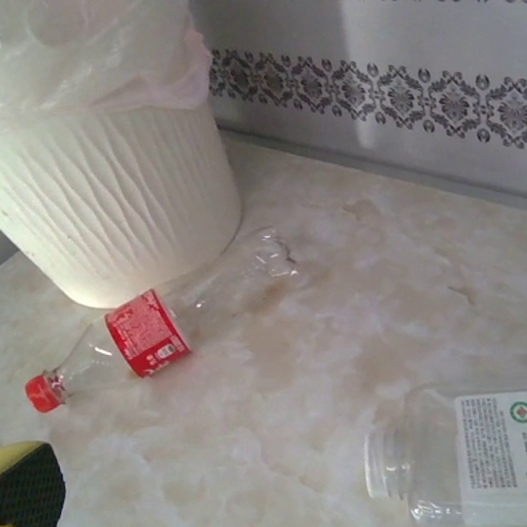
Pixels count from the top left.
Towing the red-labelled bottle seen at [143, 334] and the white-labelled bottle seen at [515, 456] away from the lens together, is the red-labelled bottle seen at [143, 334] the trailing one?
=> no
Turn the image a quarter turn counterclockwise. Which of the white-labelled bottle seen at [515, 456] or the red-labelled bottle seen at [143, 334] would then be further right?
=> the white-labelled bottle
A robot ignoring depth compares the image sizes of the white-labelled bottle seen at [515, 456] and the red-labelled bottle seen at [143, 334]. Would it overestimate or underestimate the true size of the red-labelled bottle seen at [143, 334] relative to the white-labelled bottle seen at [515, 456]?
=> underestimate
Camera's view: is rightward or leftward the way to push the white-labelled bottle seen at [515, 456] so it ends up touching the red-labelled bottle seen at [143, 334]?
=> leftward
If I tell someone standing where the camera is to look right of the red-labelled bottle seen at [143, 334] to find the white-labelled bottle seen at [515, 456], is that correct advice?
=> yes
